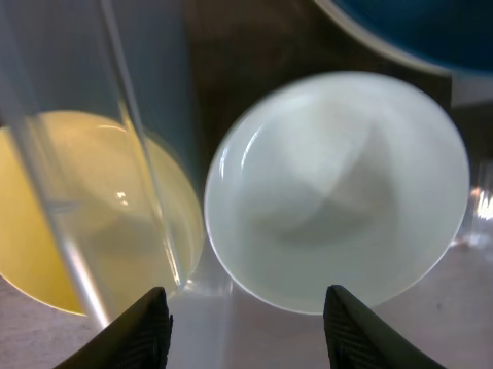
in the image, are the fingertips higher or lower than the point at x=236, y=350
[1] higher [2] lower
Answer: 1
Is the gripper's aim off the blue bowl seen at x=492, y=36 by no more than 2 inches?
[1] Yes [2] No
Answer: 2
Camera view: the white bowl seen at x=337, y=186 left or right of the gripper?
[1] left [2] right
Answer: 2
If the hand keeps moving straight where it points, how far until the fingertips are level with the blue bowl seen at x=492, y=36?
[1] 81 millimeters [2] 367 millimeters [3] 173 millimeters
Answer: 1
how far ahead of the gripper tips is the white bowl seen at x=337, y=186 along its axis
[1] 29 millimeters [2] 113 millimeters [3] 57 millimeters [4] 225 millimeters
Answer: 2
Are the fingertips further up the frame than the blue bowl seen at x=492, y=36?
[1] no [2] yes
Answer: 1
